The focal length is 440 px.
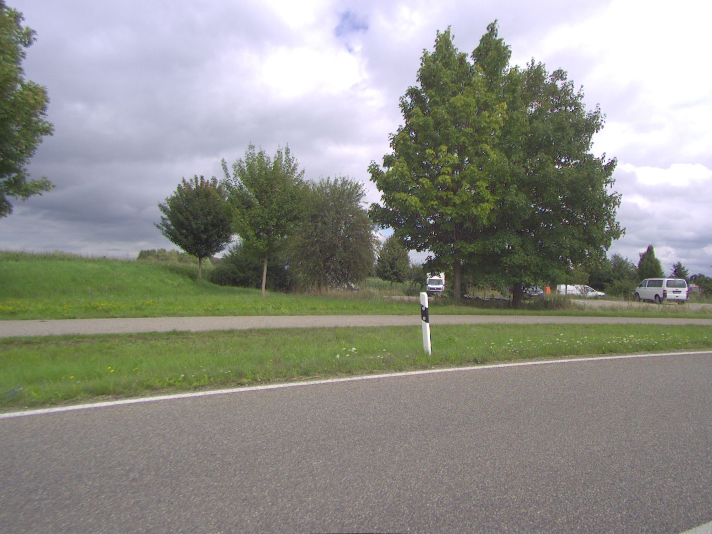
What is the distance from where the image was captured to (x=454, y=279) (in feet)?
61.1

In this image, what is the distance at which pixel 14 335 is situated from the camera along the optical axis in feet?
23.0

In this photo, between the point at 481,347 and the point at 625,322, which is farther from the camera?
the point at 625,322

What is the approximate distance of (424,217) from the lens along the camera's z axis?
17421mm

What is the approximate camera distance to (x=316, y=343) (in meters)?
8.44

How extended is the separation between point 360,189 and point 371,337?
72.9 ft

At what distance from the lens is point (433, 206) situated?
17.8m

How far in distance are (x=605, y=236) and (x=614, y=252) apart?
56.0m

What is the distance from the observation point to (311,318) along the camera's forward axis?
10.8m

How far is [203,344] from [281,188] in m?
13.9

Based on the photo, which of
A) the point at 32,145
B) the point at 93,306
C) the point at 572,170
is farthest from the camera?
the point at 572,170

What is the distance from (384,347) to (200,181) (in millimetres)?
24491

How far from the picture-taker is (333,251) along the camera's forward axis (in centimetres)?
2842

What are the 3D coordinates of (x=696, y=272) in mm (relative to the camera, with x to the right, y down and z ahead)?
(30073, 485, 38213)

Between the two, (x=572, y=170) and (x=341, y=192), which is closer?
(x=572, y=170)

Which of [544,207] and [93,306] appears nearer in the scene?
[93,306]

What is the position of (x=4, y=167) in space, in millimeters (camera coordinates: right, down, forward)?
(-9501, -2564, 12011)

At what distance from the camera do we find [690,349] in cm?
791

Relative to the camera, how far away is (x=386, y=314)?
12415 mm

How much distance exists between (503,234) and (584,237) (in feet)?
16.3

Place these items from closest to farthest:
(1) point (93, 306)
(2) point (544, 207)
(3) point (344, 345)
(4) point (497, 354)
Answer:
(4) point (497, 354), (3) point (344, 345), (1) point (93, 306), (2) point (544, 207)

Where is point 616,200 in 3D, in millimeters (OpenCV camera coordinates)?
(9701, -2364, 16162)

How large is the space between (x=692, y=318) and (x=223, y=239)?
25260 mm
